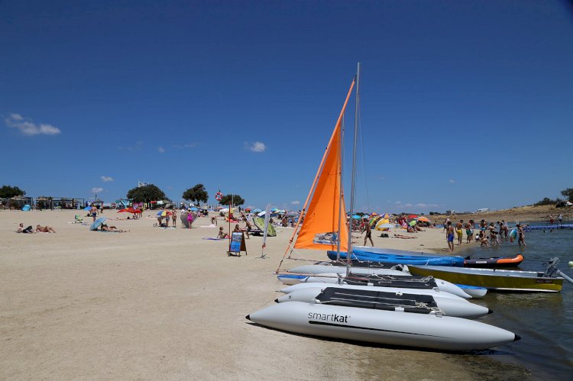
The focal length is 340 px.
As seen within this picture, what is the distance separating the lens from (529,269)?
54.4 ft

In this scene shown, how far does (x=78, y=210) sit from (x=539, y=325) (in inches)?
3232

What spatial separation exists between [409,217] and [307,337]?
1954 inches

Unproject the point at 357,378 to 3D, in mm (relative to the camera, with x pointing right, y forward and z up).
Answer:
(1146, 5434, -3047)

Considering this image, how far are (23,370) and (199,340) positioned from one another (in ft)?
8.55

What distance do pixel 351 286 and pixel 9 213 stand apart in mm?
60119

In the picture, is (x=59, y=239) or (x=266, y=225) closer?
(x=266, y=225)

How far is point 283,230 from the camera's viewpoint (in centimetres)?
3766

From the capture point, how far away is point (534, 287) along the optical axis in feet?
38.5

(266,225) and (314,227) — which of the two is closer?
(314,227)

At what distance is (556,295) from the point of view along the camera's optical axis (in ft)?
38.2

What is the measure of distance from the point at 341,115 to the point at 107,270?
10.3 m

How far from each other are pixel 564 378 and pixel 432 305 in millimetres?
2391

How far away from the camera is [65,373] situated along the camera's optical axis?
4.77 metres

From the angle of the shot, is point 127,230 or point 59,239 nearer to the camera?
point 59,239

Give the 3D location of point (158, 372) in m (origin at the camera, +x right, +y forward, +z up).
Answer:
(-1.90, 4.98, -2.70)

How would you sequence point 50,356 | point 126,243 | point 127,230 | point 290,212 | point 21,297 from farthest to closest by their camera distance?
point 290,212, point 127,230, point 126,243, point 21,297, point 50,356

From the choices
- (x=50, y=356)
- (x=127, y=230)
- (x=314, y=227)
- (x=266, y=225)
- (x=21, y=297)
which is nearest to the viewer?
(x=50, y=356)

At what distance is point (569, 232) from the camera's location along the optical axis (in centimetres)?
4250

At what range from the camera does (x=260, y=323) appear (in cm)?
723

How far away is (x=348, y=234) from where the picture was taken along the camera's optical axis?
12.2 meters

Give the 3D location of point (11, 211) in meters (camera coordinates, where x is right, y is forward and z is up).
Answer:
(-48.08, 58.50, -3.60)

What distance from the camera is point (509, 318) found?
935 centimetres
